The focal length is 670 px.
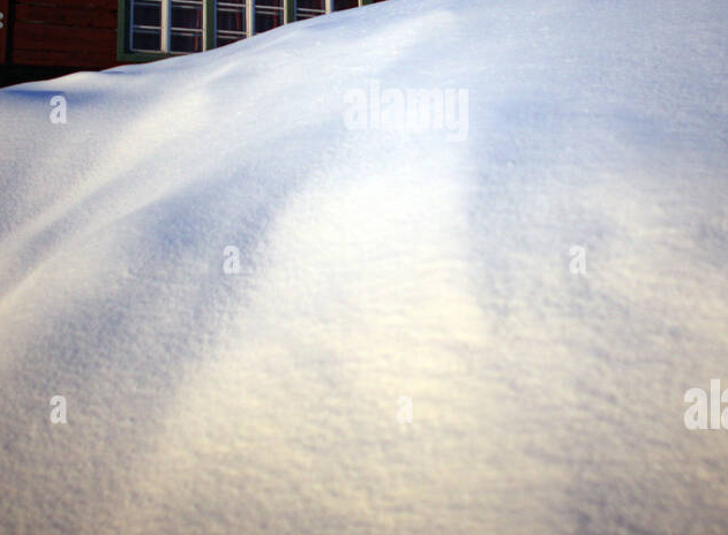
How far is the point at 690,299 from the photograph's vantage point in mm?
1216

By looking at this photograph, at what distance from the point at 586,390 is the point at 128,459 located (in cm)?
78

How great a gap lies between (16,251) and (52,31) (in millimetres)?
7181

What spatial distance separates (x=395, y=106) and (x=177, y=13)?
7466mm

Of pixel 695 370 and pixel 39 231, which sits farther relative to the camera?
pixel 39 231

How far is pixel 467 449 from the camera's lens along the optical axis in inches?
43.3

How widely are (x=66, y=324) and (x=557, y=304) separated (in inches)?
41.4

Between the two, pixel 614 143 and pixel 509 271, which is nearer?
pixel 509 271

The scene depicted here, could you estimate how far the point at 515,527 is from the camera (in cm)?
100

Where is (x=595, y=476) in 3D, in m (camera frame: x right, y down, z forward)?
(0.34, 0.30, 1.03)

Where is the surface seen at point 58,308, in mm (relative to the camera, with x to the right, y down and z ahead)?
(-686, 79, 1607)

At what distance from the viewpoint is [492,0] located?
2618mm

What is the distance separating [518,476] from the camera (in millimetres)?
1050

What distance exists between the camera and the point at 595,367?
1155mm

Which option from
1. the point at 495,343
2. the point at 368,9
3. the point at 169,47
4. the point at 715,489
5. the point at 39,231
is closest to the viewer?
the point at 715,489

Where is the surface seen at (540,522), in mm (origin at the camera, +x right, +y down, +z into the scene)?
(252, 350, 998)

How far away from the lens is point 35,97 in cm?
299

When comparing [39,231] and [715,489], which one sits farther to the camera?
[39,231]

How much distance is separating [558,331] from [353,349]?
0.37 metres

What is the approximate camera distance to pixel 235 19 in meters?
8.57

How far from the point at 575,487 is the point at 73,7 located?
28.5 ft

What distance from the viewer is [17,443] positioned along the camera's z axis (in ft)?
4.41

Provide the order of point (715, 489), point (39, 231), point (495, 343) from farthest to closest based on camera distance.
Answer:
1. point (39, 231)
2. point (495, 343)
3. point (715, 489)
